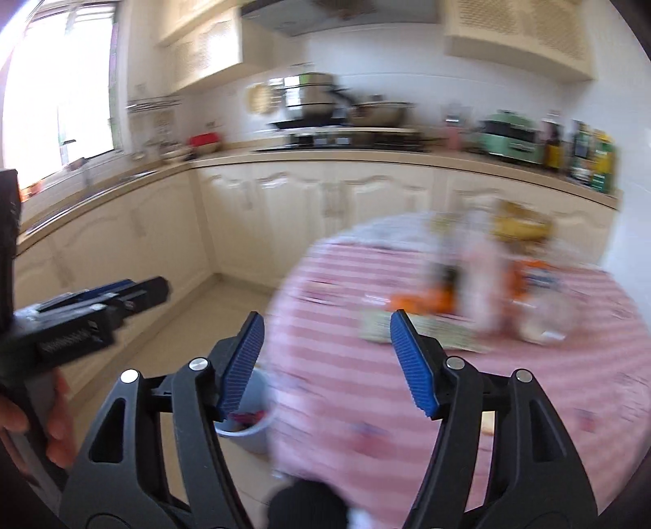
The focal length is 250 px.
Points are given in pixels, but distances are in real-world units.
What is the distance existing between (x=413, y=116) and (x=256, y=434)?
4.995ft

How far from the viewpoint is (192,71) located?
46.68 inches

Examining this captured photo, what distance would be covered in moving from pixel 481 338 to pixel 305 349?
0.558ft

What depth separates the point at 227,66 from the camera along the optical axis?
1.101 metres

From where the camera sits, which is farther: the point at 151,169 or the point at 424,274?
the point at 151,169

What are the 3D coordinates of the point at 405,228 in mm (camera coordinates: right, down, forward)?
(136, -39, 426)

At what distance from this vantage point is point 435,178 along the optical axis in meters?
0.775

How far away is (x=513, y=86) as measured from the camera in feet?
2.748

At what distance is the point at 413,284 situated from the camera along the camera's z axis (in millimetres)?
290

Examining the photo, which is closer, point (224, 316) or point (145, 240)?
point (145, 240)

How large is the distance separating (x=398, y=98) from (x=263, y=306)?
53.73 inches

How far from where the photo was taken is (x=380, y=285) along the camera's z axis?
0.293 m

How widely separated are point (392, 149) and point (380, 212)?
24.7 centimetres

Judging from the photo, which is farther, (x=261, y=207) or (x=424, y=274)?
(x=261, y=207)

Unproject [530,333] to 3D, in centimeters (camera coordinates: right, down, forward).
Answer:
(19.6, 8.0, 17.4)

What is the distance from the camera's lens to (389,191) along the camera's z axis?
866mm

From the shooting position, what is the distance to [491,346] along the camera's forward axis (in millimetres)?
190

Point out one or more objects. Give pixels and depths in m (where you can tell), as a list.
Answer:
- greenish mat (423, 330)
- green appliance (508, 132): 0.680 m
